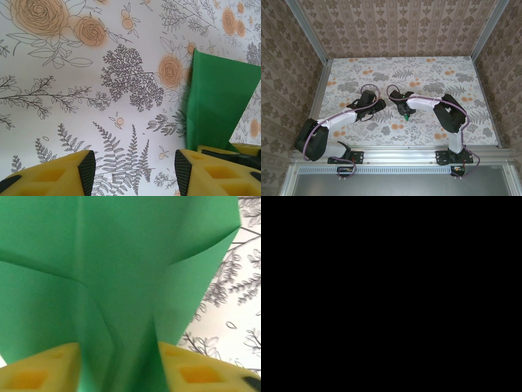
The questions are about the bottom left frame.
hand lateral shift for the green paper near (38, 210) = Left: 3 cm.
the green paper near (38, 210) forward offset from the fingertips along the tool axis = 1 cm.
the green paper near (38, 210) vertical misalignment, end effector frame = Up: 5 cm.
